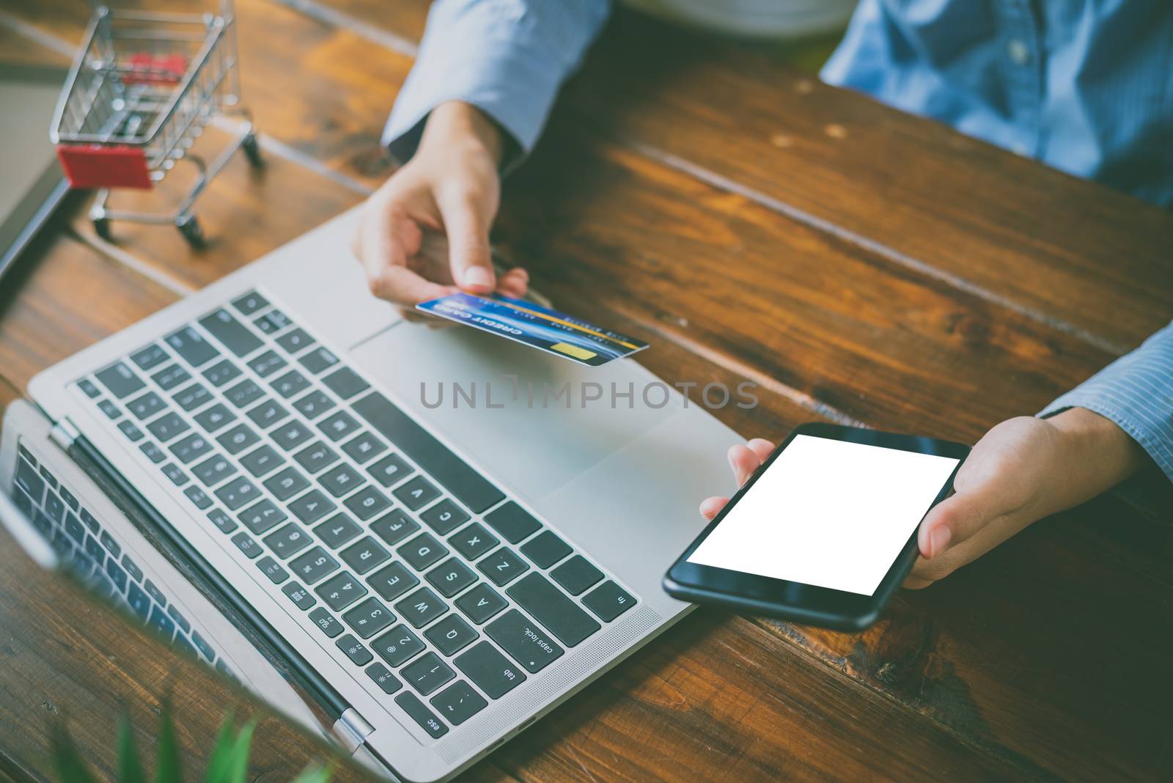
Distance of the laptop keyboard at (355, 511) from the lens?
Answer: 53.9 cm
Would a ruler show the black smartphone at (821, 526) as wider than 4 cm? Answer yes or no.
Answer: Yes
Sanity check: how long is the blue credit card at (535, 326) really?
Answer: 9.6 cm
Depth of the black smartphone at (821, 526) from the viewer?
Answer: 49.9 cm
